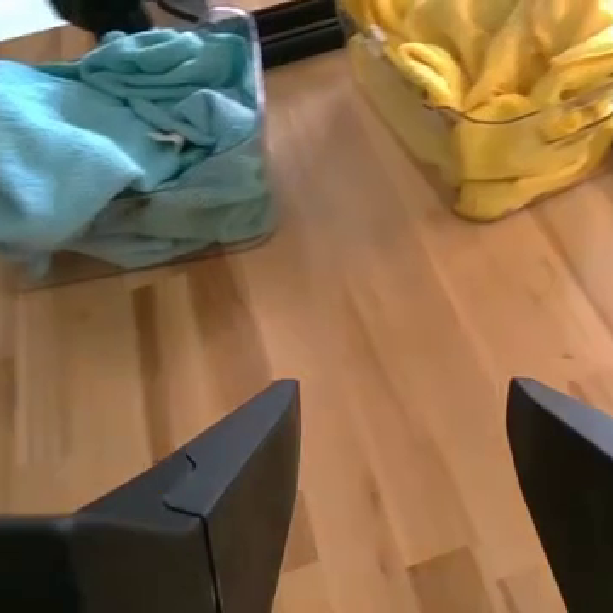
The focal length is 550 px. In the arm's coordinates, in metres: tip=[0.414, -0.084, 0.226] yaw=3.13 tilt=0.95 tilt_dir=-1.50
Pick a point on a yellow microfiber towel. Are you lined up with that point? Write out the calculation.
Yellow microfiber towel: at (521, 65)
Going straight down, the gripper lands at: (425, 575)
Offset right in the image: about 0.081 m
Offset up in the image: about 0.285 m
Image right, in the arm's axes = (cos(yaw), sin(yaw)) = (cos(3.13), sin(3.13)) = (-1.000, 0.012)
Image up, in the arm's axes = (-sin(yaw), cos(yaw)) = (-0.012, -1.000)
Move = offset right * image right + offset up * image up = 0.081 * (-1.000, 0.012) + 0.285 * (-0.012, -1.000) = (-0.084, -0.284) m
Goal = tip + move = (0.414, -0.084) + (-0.084, -0.284) = (0.330, -0.368) m
Length of the move = sqrt((-0.084)^2 + (-0.284)^2) = 0.296 m
Lined up (within 0.02 m)? 0.296 >= 0.02, so no
